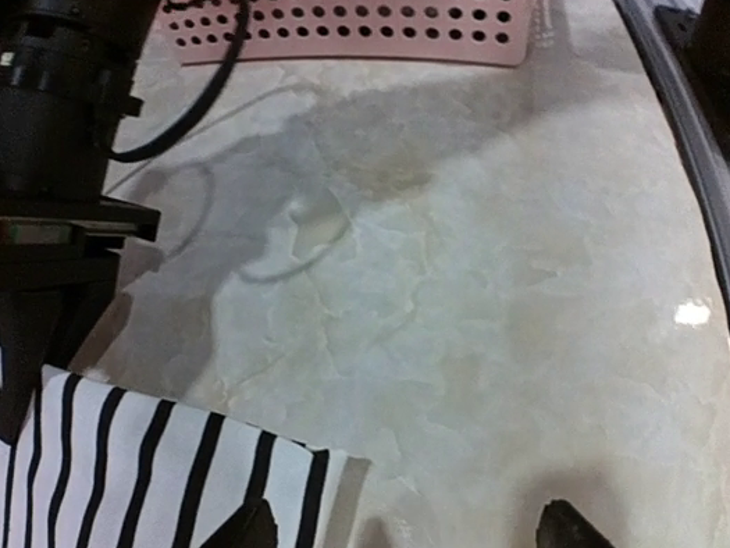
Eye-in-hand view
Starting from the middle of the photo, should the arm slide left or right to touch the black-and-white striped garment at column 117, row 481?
left
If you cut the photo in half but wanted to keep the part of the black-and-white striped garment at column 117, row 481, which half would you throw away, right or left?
right
